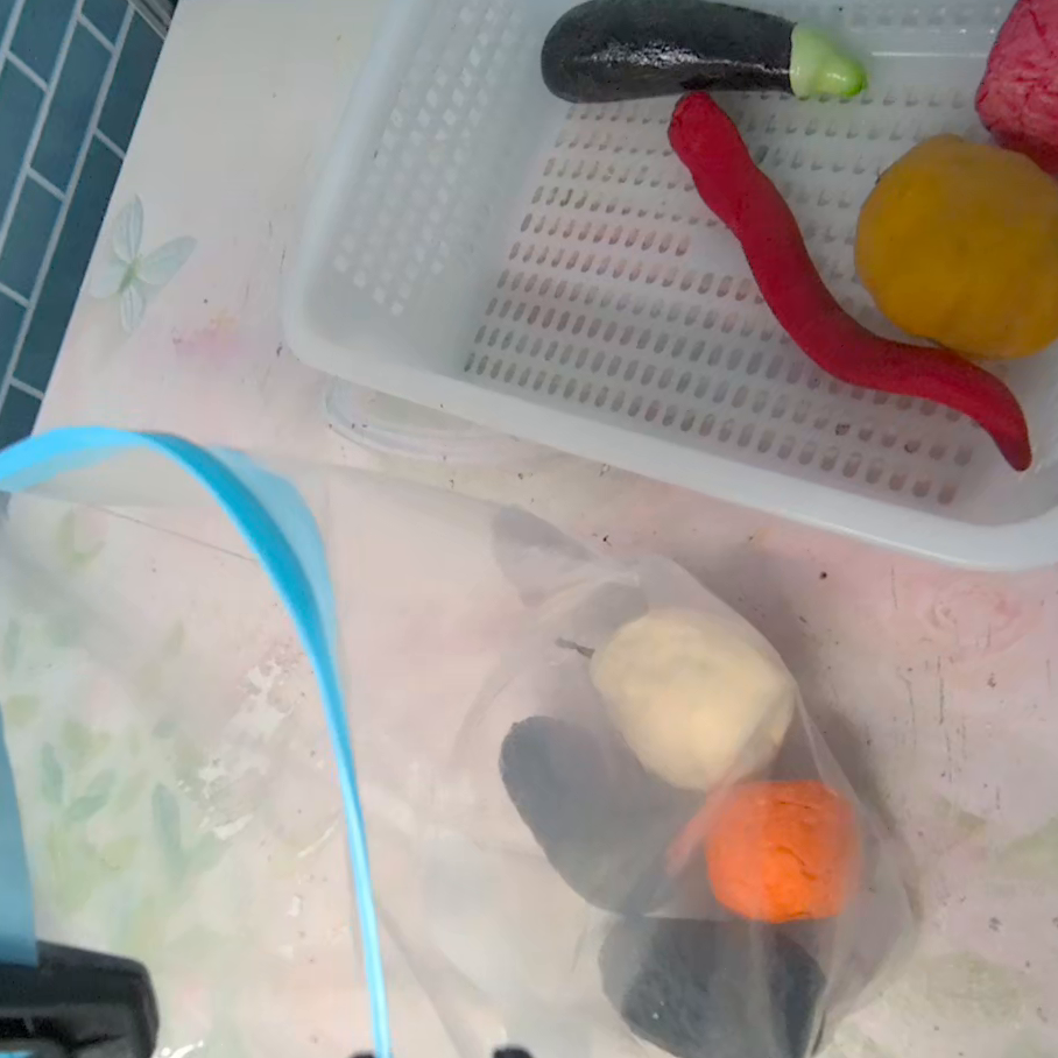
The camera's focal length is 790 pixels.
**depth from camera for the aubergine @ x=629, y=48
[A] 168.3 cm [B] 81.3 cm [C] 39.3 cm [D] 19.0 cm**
C

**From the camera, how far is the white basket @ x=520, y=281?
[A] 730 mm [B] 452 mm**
B

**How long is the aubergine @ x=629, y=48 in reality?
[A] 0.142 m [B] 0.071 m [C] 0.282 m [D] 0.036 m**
A

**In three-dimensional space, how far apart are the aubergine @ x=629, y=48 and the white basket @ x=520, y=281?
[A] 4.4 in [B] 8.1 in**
A

